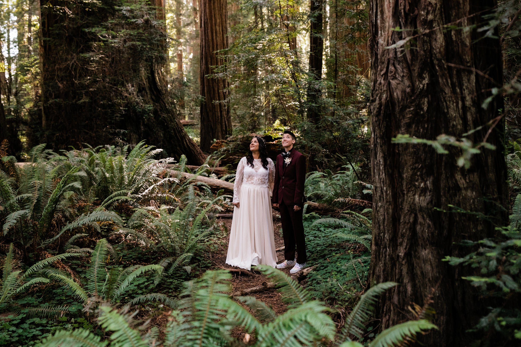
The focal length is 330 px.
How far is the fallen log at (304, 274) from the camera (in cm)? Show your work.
Edge pixels: (293, 279), (315, 266)
Physical span ≈ 37.6 cm
Span in the image = √((315 − 293)² + (279 − 266)²) = 26 px
Depth = focal length × physical span ÷ span in the image = 330 × 37.6 ÷ 26 = 477.2 cm
